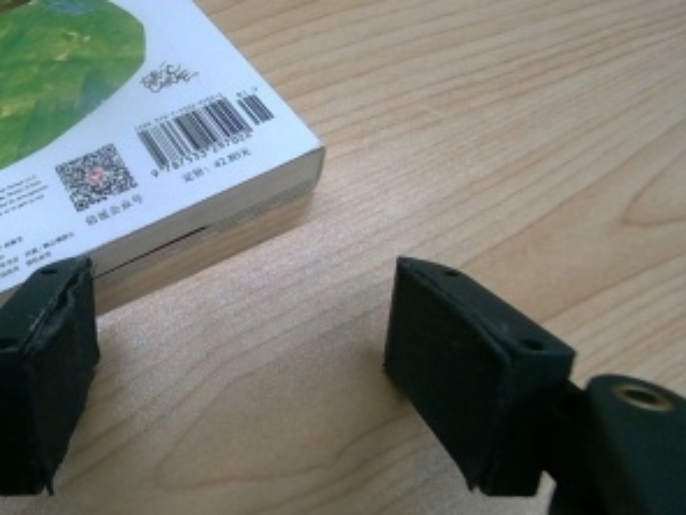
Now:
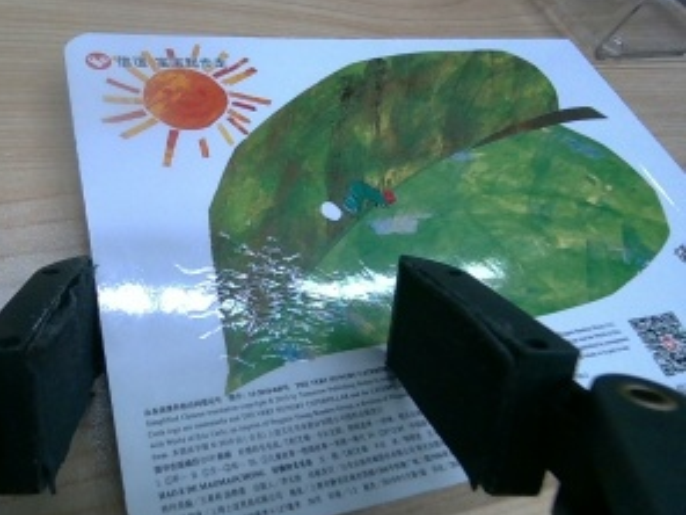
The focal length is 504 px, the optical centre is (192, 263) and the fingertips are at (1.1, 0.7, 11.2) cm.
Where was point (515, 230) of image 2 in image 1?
out of view
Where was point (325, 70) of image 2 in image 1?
out of view
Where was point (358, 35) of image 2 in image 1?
out of view
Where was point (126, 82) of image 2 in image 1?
out of view
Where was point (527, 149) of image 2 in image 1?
[1, 29]
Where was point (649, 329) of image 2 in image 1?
[77, 169]
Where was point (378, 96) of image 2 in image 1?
out of view
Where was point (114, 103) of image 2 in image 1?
out of view
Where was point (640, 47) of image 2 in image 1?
out of view
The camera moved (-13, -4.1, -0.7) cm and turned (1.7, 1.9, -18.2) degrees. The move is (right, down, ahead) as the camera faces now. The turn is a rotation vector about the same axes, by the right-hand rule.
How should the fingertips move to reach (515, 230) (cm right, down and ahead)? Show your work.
Match in image 1: out of view, so can't triangulate
Depth by eye ≈ 12.7 cm
Right of the camera = (x − centre x) × depth / focal length = (515 − 192) × 12.7 / 504 = 8.1 cm
Down from the camera = (y − centre y) × depth / focal length = (230 − 263) × 12.7 / 504 = -0.8 cm
Offset = (right, down, depth) − fingertips = (8.1, -0.8, 12.7) − (1.1, 0.7, 11.2) = (7.0, -1.5, 1.5) cm
Would the fingertips close on that exact spot? no
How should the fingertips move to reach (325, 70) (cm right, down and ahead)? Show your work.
Match in image 1: out of view, so can't triangulate
Depth by eye ≈ 14.4 cm
Right of the camera = (x − centre x) × depth / focal length = (325 − 192) × 14.4 / 504 = 3.8 cm
Down from the camera = (y − centre y) × depth / focal length = (70 − 263) × 14.4 / 504 = -5.5 cm
Offset = (right, down, depth) − fingertips = (3.8, -5.5, 14.4) − (1.1, 0.7, 11.2) = (2.7, -6.2, 3.2) cm
Would the fingertips close on that exact spot? no
